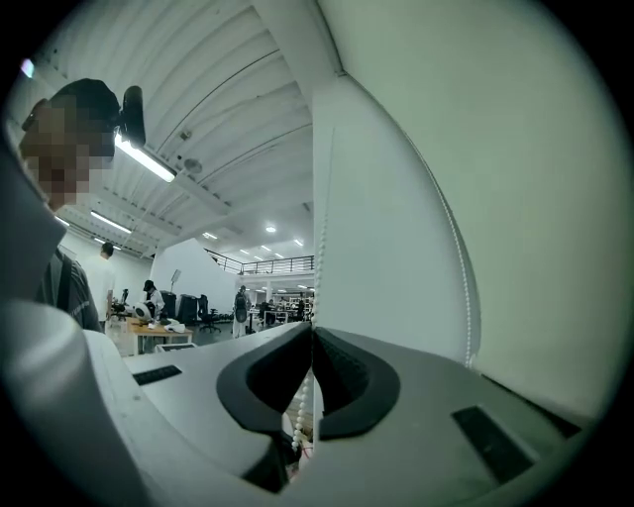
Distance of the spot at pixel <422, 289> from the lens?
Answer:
Roughly 168 mm
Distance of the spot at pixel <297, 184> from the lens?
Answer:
Roughly 1788 mm
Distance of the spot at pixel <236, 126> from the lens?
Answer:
Roughly 1014 mm
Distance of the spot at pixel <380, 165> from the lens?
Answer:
Roughly 246 mm
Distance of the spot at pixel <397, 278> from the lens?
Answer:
Roughly 183 mm
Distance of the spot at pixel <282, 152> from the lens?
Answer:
Roughly 1341 mm
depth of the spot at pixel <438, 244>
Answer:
Roughly 174 mm
